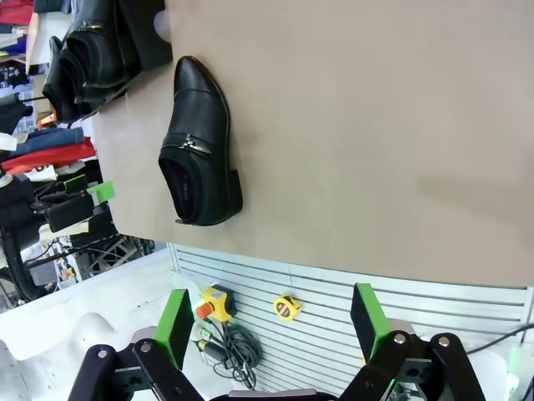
| the shoe @ (204, 187) span across (cm) | 10 |
| the shoe @ (204, 187) camera range (cm) | 43 |
